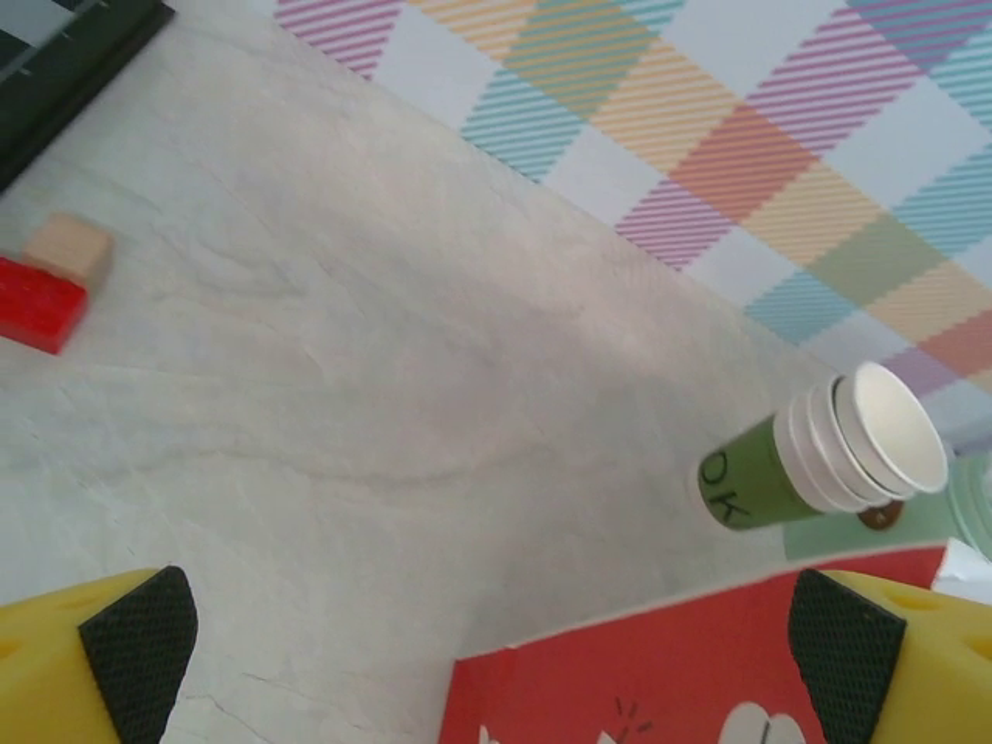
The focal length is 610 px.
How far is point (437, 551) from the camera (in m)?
0.360
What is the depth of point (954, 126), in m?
0.467
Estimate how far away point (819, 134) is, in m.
0.489
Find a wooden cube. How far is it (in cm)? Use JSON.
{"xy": [70, 248], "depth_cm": 30.3}
